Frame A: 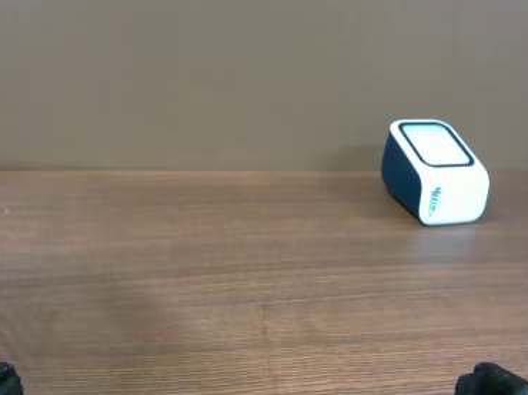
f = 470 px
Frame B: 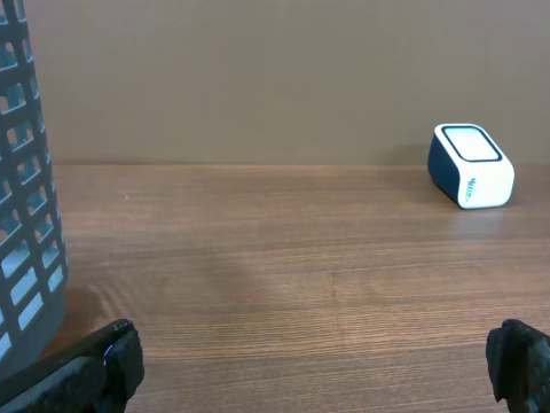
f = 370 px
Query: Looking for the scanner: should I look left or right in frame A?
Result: right
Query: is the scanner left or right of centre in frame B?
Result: right
